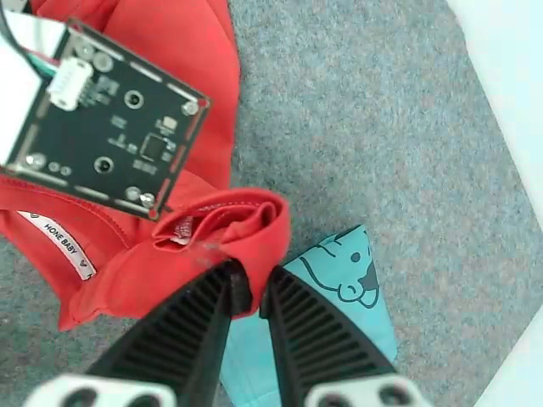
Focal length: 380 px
Q: How far is pixel (41, 331) away from the teal shirt at (339, 297), in cm? Return JSON.
A: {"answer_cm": 22.9}
Q: From the camera, how far is the teal shirt at (339, 297), in cm? Return JSON.
A: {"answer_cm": 34.1}
Q: From where this photo was taken, how far away is pixel (454, 251), in cm? Return JSON.
A: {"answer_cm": 43.4}
Q: is the camera less than 20 cm away from pixel (452, 208)
Return JSON.
A: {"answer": false}
